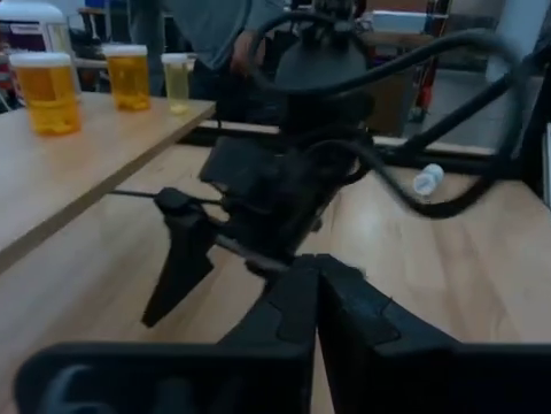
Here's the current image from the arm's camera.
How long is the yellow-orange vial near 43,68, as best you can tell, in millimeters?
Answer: Around 69 mm, longest side.
